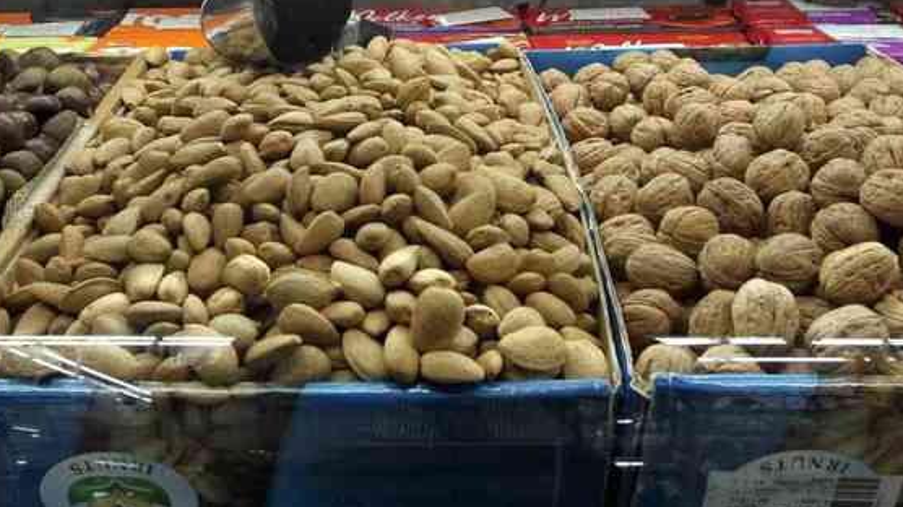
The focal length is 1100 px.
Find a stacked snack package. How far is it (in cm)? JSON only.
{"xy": [635, 26], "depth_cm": 91.0}
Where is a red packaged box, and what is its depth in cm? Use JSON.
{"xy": [637, 39], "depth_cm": 88.1}
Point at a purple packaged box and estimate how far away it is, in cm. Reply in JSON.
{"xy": [881, 39], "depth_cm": 87.6}
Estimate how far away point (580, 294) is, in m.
0.543
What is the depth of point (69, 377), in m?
0.496
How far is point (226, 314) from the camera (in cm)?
52.0
